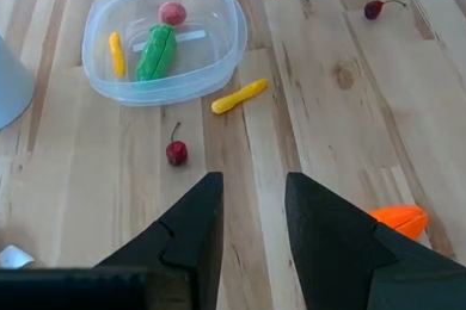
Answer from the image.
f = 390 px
Q: Is my end effector aligned on the yellow strip inside 2.4 cm?
[A] Yes [B] No
A: [B]
Q: What is the forward (approach-axis) distance from the jaw tips to the green pod?
[A] 54.6 cm [B] 34.0 cm [C] 21.2 cm
A: [B]
Q: does the gripper need to shift left to line up with the green pod
[A] No [B] Yes
A: [B]
Q: What forward distance along the tool axis separates the fingertips from the yellow strip?
[A] 14.3 cm [B] 20.4 cm [C] 29.0 cm
A: [C]
